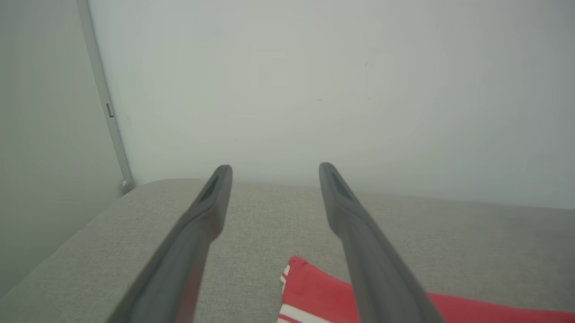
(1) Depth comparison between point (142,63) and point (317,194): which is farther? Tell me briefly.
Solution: Of point (142,63) and point (317,194), the more distant from the viewpoint is point (142,63).
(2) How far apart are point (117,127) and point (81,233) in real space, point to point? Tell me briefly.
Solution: Measured point to point, point (117,127) and point (81,233) are 15.1 inches apart.
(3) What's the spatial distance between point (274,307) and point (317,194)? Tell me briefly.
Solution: Point (317,194) lies at a distance from point (274,307) of about 9.4 inches.
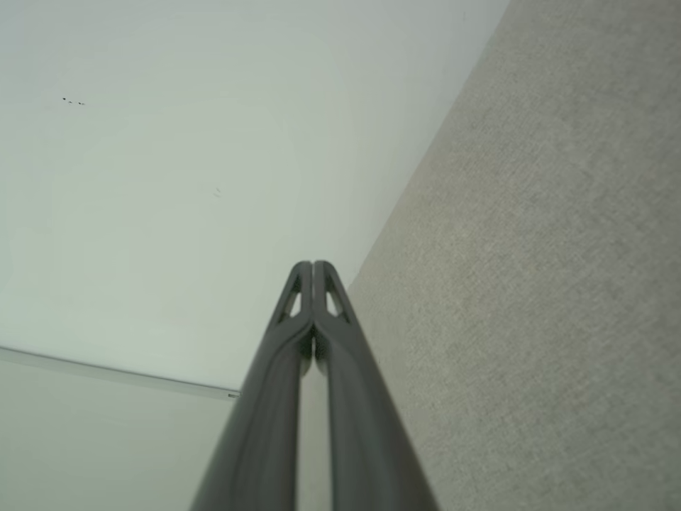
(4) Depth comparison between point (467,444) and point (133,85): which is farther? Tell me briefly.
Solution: Of point (467,444) and point (133,85), the more distant from the viewpoint is point (133,85).
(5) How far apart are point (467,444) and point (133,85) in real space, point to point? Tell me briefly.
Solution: Measured point to point, point (467,444) and point (133,85) are 24.0 inches apart.
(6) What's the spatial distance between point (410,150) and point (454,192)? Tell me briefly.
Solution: Point (454,192) lies at a distance from point (410,150) of about 11.6 inches.
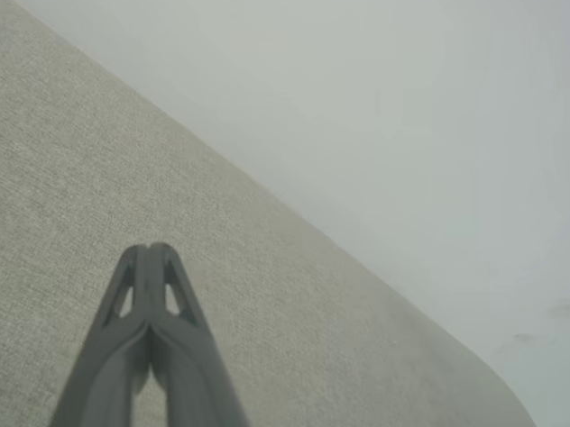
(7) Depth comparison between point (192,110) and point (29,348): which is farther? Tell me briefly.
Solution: Of point (192,110) and point (29,348), the more distant from the viewpoint is point (192,110).
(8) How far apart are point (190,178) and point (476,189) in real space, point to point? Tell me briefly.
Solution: Measured point to point, point (190,178) and point (476,189) are 19.2 inches apart.
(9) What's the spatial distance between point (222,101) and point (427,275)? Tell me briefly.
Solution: Point (427,275) lies at a distance from point (222,101) of about 17.8 inches.
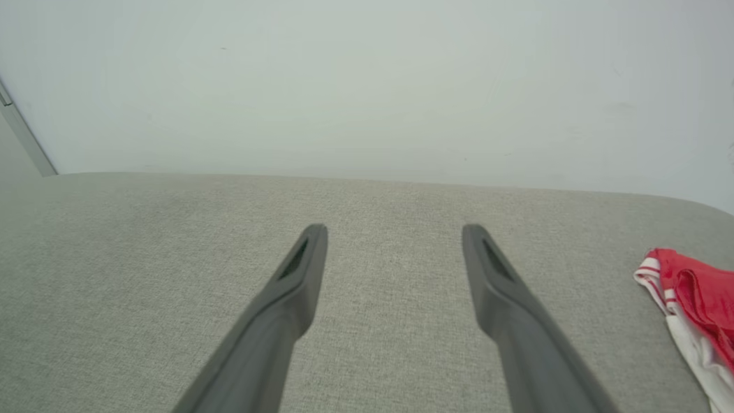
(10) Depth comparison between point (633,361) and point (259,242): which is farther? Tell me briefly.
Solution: Of point (633,361) and point (259,242), the more distant from the viewpoint is point (259,242).
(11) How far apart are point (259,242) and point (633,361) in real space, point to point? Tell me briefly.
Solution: Measured point to point, point (259,242) and point (633,361) are 13.2 inches apart.
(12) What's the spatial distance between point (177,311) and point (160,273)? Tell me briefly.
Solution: Point (160,273) lies at a distance from point (177,311) of about 2.4 inches.
